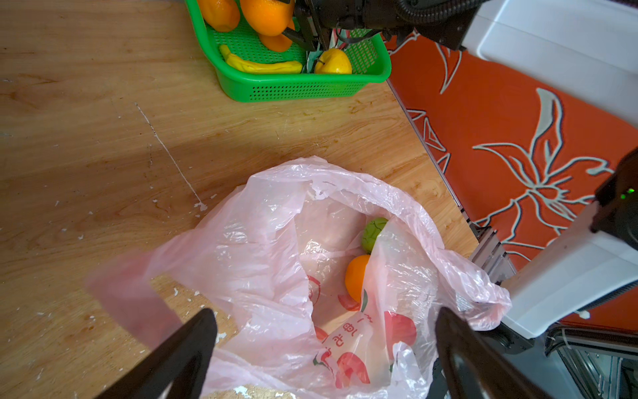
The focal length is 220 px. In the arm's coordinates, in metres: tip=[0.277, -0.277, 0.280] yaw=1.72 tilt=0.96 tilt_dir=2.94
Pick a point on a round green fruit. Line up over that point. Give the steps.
Round green fruit: pixel (374, 232)
Where the gripper would land: (257, 308)
Offset right in the picture ≈ 0.197 m
Offset up in the picture ≈ 0.103 m
Picture right, in the arm's axes = (cos(yaw), sin(yaw)) = (cos(1.72), sin(1.72)) = (-0.149, 0.989)
Picture up, in the arm's axes = (-sin(yaw), cos(yaw)) = (-0.989, -0.149)
Move = offset right × picture right + offset up × picture up = 0.197 × (-0.149, 0.989) + 0.103 × (-0.989, -0.149) = (-0.131, 0.179) m
Goal = tip + move = (0.277, -0.277) + (-0.131, 0.179) = (0.146, -0.098) m
Length of the move = √((-0.131)² + 0.179²) = 0.222 m
Lined up before the move (within 0.02 m)? 0.222 ≥ 0.02, so no
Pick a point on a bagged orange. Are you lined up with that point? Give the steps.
Bagged orange: pixel (357, 277)
Where the gripper would land: (257, 308)
Offset right in the picture ≈ 0.170 m
Offset up in the picture ≈ 0.037 m
Picture right, in the arm's axes = (cos(yaw), sin(yaw)) = (cos(1.72), sin(1.72)) = (-0.149, 0.989)
Picture up, in the arm's axes = (-sin(yaw), cos(yaw)) = (-0.989, -0.149)
Move = offset right × picture right + offset up × picture up = 0.170 × (-0.149, 0.989) + 0.037 × (-0.989, -0.149) = (-0.062, 0.163) m
Goal = tip + move = (0.277, -0.277) + (-0.062, 0.163) = (0.215, -0.114) m
Length of the move = √((-0.062)² + 0.163²) = 0.174 m
Lined up (within 0.02 m)? 0.174 ≥ 0.02, so no
